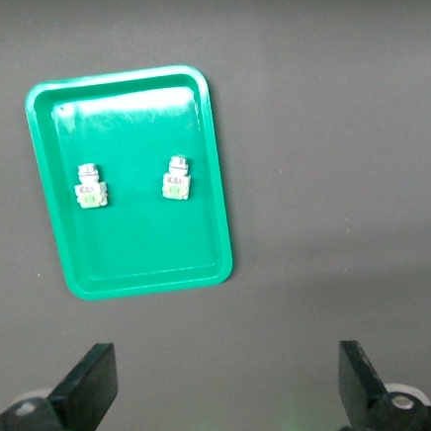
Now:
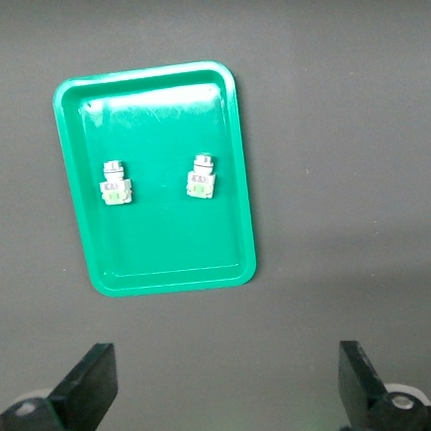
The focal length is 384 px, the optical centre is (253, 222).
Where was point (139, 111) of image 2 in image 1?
[113, 114]
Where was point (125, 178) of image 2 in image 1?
[100, 181]
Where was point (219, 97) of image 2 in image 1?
[193, 100]
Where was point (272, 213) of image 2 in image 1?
[247, 212]
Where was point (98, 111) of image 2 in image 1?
[71, 114]
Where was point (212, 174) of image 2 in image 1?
[187, 175]
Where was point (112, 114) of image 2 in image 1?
[85, 117]
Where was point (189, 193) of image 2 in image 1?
[165, 194]
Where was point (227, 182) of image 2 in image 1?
[203, 183]
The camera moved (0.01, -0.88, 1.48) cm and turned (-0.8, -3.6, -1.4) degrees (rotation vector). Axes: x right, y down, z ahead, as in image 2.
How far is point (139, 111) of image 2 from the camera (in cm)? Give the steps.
Match in image 1: (113, 114)
Lens distortion: small
With the camera's turn undone = (113, 114) rotated by (0.8, 3.6, 1.4) degrees = (142, 107)
Shift in y = 107 - 111 = -4 px, too small to triangulate
Estimated depth ≈ 56.9 cm
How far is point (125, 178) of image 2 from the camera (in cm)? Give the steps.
Match in image 1: (100, 181)
Lens distortion: small
With the camera's turn undone = (100, 181) rotated by (0.8, 3.6, 1.4) degrees = (128, 173)
Shift in y = 173 - 178 = -5 px, too small to triangulate
Estimated depth ≈ 59.1 cm
